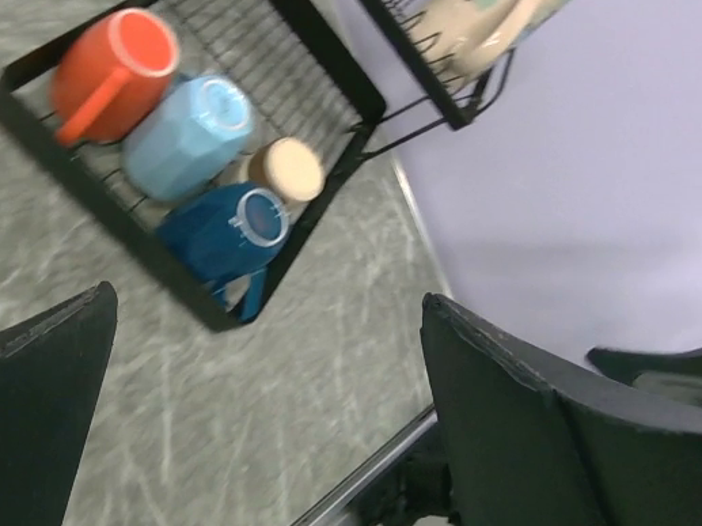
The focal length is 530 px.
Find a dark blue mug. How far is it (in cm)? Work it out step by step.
Position in the image: (226, 234)
Endpoints: (198, 278), (277, 198)
Apparent span = √((277 - 198)² + (278 - 198)²) = 112 px
Actual span ≈ 9.5 cm
Distance = focal length · actual span / apparent span = 530 · 9.5 / 112 = 45.0 cm
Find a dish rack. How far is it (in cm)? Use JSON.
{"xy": [246, 25], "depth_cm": 66.7}
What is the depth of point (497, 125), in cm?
75.2
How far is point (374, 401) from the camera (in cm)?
63.9
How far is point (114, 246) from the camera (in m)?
0.484
